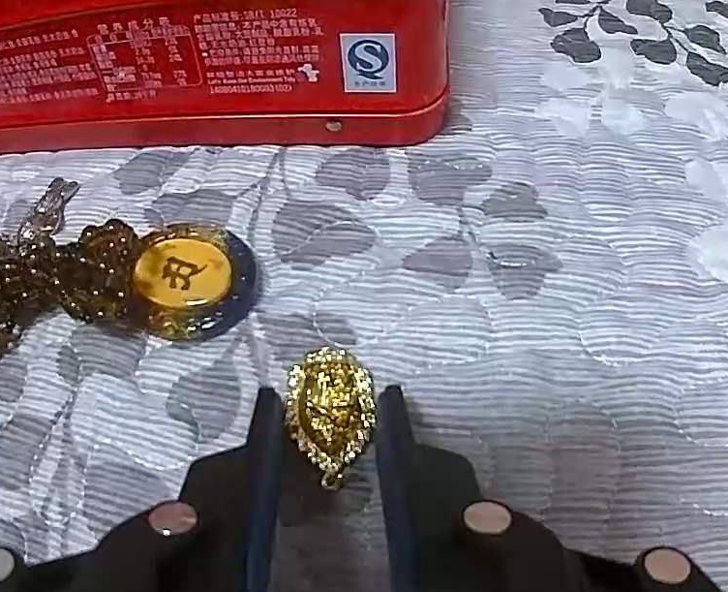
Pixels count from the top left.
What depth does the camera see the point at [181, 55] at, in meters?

0.155 meters, roughly.

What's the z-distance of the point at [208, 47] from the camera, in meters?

The point at [208, 47] sits about 0.152 meters away.

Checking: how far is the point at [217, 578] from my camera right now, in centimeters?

I'd estimate 6.8 centimeters.

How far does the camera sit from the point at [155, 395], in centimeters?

Looks like 13.3 centimeters.

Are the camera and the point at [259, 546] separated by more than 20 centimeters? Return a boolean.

False

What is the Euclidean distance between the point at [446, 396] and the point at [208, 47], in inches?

approx 4.4 inches

